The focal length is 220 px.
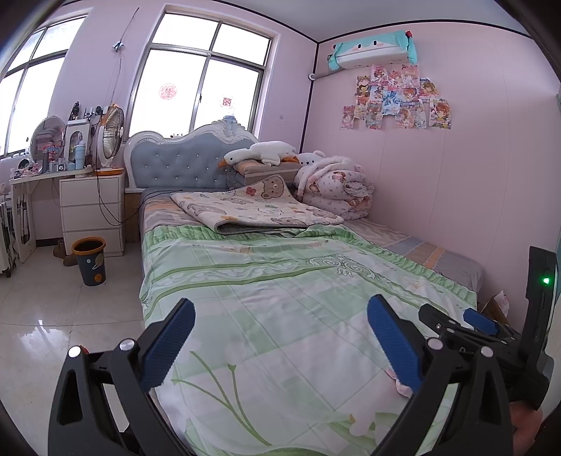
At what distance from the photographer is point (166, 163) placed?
1.689m

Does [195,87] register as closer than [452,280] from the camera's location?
No

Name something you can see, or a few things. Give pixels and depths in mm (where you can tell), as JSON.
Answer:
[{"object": "bedspread", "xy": [281, 281], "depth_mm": 581}, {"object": "bag", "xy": [403, 389]}]

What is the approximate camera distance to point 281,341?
13.99 inches

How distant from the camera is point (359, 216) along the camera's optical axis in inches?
73.46

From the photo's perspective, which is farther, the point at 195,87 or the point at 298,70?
the point at 298,70

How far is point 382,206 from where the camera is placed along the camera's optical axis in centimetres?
185.3

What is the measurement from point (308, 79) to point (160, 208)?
101.26 inches

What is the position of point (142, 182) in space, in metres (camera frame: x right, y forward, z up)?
(-1.259, 1.616, 0.512)

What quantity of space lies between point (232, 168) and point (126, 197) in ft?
3.490

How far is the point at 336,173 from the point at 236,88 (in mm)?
1653

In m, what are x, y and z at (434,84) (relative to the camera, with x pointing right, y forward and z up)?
(1.364, 1.164, 1.376)

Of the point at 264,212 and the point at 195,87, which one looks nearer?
the point at 264,212

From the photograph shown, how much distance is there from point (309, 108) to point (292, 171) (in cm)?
129.5

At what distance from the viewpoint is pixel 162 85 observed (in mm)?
1558

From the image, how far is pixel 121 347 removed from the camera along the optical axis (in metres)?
0.057

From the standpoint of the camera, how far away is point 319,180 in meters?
1.698

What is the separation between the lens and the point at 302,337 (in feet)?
1.231
